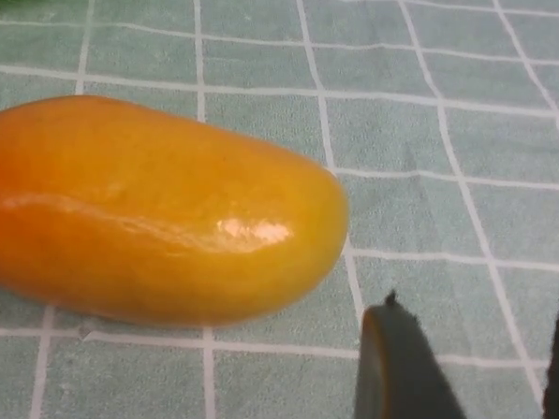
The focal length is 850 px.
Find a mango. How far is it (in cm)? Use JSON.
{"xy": [125, 211], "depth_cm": 21.1}
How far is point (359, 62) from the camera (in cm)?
35.7
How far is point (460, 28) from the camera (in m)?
0.381
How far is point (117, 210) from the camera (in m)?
0.211
